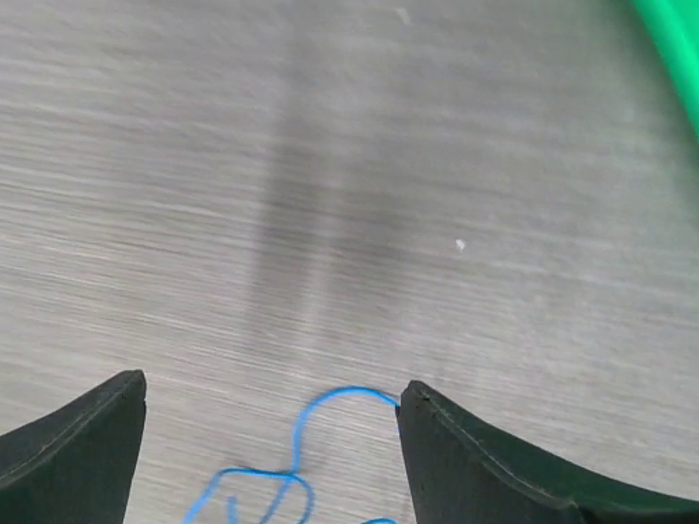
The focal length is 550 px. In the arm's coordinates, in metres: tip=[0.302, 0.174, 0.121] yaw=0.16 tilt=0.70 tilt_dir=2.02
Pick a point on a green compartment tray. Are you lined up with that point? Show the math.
Green compartment tray: pixel (683, 18)
Going straight down, the gripper lands at: (325, 318)
Offset right in the picture ≈ 0.111 m
Offset up in the picture ≈ 0.105 m
Picture right, in the arm's axes = (cos(yaw), sin(yaw)) = (cos(0.16), sin(0.16)) = (0.987, 0.159)
Picture up, in the arm's axes = (-sin(yaw), cos(yaw)) = (-0.159, 0.987)
Move = offset right × picture right + offset up × picture up = 0.111 × (0.987, 0.159) + 0.105 × (-0.159, 0.987) = (0.093, 0.121) m
Target = tip + move = (0.302, 0.174) + (0.093, 0.121) = (0.395, 0.295) m
Length of the move = √(0.093² + 0.121²) = 0.153 m
Lined up (within 0.02 m)? 0.153 ≥ 0.02, so no
